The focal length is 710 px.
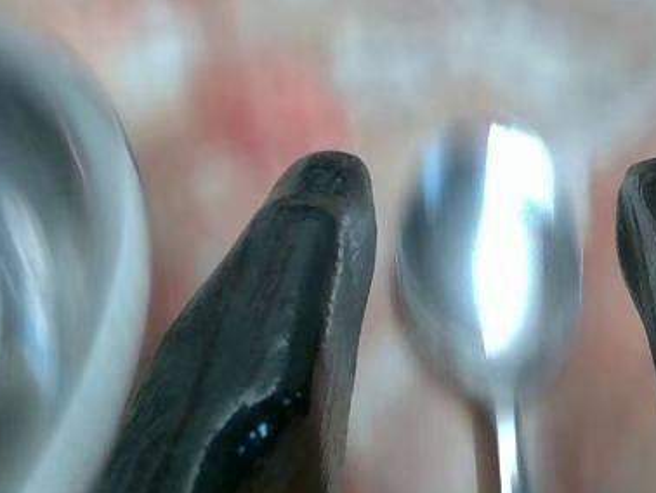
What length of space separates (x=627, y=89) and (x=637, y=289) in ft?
0.459

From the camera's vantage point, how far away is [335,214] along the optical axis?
0.250 feet

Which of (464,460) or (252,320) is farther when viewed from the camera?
(464,460)

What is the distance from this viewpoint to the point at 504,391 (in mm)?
129

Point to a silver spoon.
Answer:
(495, 256)

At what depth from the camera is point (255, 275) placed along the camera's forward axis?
0.224 ft

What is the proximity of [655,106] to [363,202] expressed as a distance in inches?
6.04

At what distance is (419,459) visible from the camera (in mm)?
123

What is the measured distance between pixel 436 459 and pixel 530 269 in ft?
0.144

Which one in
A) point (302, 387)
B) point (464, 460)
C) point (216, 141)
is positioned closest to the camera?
point (302, 387)

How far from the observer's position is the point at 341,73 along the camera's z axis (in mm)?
211

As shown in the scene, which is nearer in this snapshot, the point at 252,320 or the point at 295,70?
the point at 252,320

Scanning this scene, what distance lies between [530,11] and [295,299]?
0.724ft

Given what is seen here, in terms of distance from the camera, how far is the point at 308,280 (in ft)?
0.219

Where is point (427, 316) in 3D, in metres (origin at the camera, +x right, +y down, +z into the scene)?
(0.020, 0.014, 0.139)

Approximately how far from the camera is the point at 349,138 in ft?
0.605

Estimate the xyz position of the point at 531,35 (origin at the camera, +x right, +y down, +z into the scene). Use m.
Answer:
(0.071, -0.074, 0.236)

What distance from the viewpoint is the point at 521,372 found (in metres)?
0.131
